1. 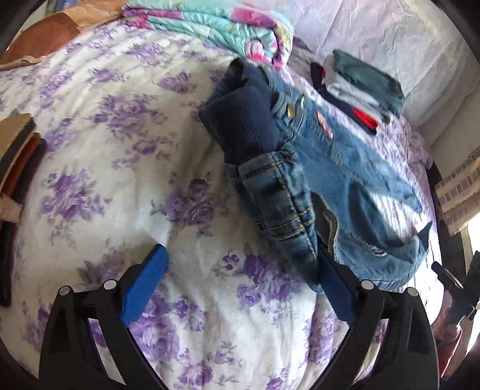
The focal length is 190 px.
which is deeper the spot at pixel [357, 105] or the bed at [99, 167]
spot at pixel [357, 105]

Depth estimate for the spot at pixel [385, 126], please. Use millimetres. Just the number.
545

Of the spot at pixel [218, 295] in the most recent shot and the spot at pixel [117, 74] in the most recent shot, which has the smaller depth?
spot at pixel [218, 295] in the most recent shot

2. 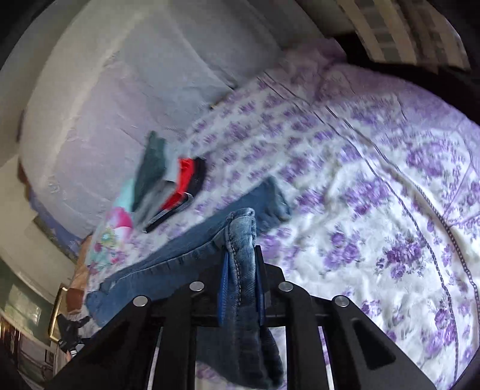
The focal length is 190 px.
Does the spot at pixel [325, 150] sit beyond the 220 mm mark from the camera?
Yes

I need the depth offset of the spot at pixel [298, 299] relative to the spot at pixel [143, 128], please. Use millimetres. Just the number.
-599

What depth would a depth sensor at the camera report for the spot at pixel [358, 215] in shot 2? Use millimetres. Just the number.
183

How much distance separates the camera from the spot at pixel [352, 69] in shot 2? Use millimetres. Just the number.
320

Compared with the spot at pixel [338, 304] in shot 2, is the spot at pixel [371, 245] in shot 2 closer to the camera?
No

